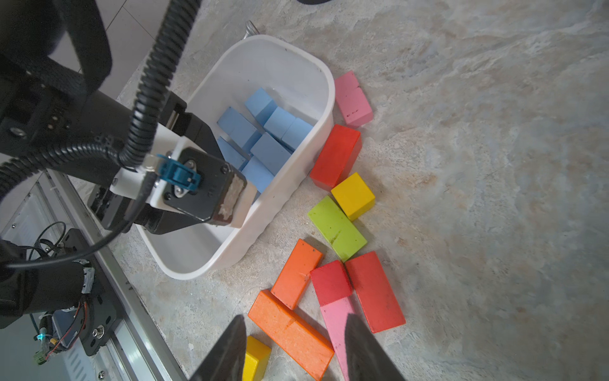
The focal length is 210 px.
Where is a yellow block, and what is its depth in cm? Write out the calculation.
Pixel: (354, 196)
Edge pixels: (340, 206), (367, 186)
Apparent size = sqrt((367 - 340)^2 + (206 - 186)^2) = 34 px
True size ≈ 3.1 cm
Depth = focal length * true size / apparent size = 210 * 3.1 / 34 = 19.1 cm
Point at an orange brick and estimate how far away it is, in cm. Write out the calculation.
Pixel: (303, 343)
Edge pixels: (280, 346), (304, 320)
Apparent size = sqrt((304 - 280)^2 + (346 - 320)^2) = 35 px
True size ≈ 3.3 cm
Depth = focal length * true size / apparent size = 210 * 3.3 / 35 = 19.8 cm
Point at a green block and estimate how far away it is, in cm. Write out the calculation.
Pixel: (343, 236)
Edge pixels: (317, 204), (355, 252)
Apparent size = sqrt((355 - 317)^2 + (252 - 204)^2) = 61 px
True size ≈ 5.9 cm
Depth = focal length * true size / apparent size = 210 * 5.9 / 61 = 20.3 cm
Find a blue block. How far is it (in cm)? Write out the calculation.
Pixel: (261, 105)
Edge pixels: (252, 115), (271, 97)
Apparent size = sqrt((271 - 252)^2 + (115 - 97)^2) = 26 px
True size ≈ 3.1 cm
Depth = focal length * true size / apparent size = 210 * 3.1 / 26 = 25.0 cm
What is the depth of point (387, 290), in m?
0.188
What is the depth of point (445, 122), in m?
0.219
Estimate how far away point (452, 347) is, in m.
0.176
